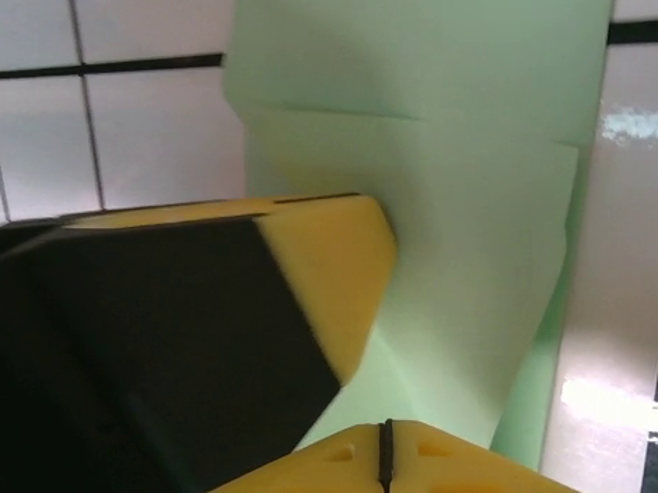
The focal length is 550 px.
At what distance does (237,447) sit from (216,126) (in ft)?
0.324

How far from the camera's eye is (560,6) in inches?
3.67

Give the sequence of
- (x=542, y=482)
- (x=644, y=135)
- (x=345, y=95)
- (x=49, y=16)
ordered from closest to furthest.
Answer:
(x=542, y=482) < (x=644, y=135) < (x=345, y=95) < (x=49, y=16)

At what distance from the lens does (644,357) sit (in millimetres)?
97

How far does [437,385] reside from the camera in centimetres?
13.1

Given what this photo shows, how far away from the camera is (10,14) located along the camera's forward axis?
23.6 centimetres

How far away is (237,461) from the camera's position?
0.096 meters

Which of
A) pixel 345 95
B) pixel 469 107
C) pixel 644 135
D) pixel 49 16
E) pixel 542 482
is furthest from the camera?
pixel 49 16

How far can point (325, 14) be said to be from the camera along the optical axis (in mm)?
128

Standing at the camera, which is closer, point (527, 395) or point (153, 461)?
point (153, 461)

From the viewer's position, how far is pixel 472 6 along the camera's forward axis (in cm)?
10.4

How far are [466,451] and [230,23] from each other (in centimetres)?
12.4

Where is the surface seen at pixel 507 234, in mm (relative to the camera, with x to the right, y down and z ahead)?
(36, -2, 110)

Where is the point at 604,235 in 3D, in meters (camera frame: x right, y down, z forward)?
(0.050, -0.002, 0.097)

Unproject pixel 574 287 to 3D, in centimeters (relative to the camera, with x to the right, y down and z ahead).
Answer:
(4.7, 0.8, 10.3)

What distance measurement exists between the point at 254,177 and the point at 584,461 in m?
0.109

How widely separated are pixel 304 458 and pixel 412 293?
2.38 inches

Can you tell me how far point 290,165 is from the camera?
147mm

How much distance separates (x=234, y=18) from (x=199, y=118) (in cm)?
3.2

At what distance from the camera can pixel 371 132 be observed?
0.127 metres

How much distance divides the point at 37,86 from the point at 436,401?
20.5cm

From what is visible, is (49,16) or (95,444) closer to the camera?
(95,444)
